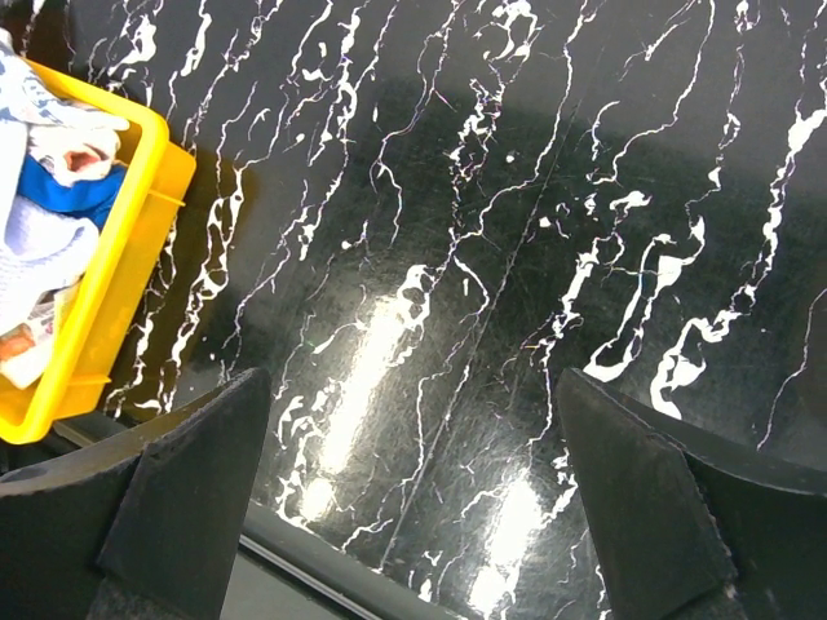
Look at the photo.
- range to the royal blue towel at (91, 199) from gripper tips (mm): 316
